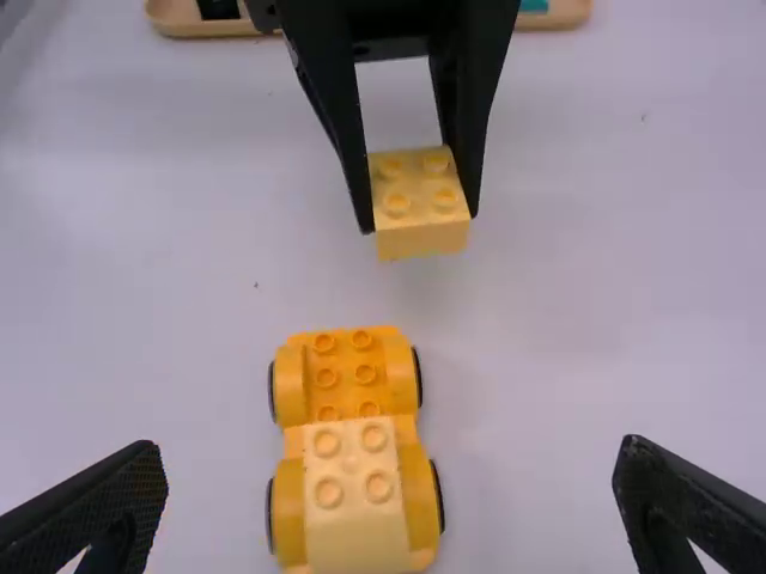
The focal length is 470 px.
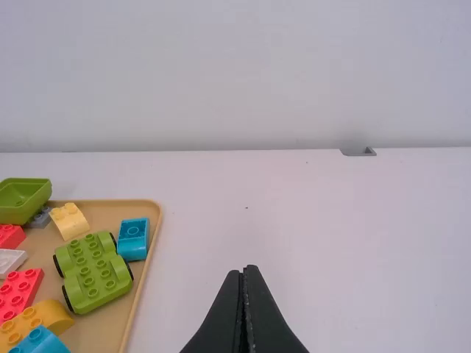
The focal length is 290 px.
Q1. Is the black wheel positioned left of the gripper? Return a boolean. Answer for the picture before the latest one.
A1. False

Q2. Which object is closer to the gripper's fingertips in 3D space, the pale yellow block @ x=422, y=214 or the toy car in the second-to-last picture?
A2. toy car

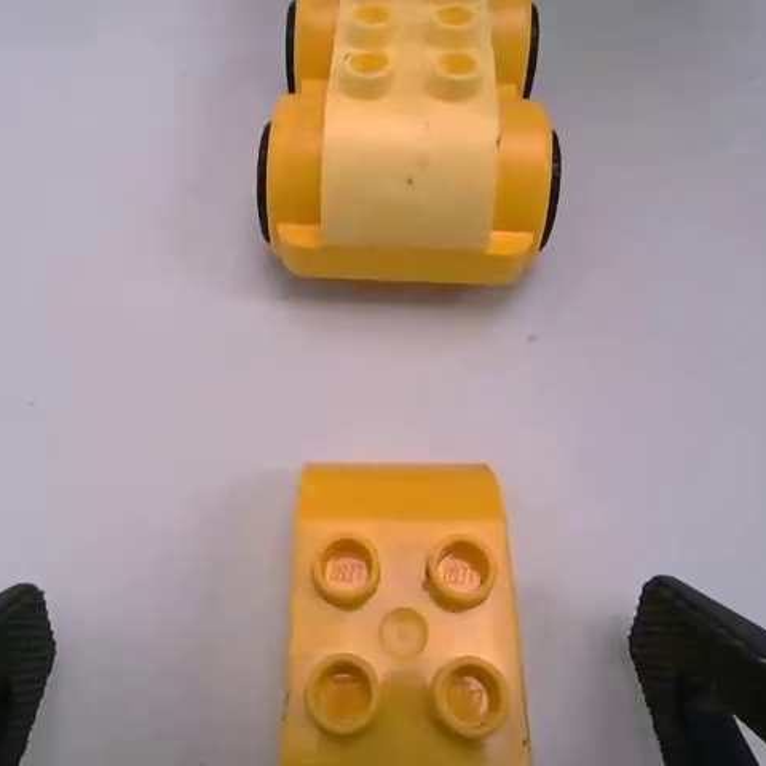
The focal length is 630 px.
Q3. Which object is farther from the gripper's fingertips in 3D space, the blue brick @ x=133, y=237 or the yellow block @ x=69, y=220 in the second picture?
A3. yellow block

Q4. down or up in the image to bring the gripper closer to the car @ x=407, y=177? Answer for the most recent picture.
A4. up

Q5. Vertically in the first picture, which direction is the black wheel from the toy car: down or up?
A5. up

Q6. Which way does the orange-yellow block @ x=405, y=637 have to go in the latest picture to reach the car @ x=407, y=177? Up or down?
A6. up

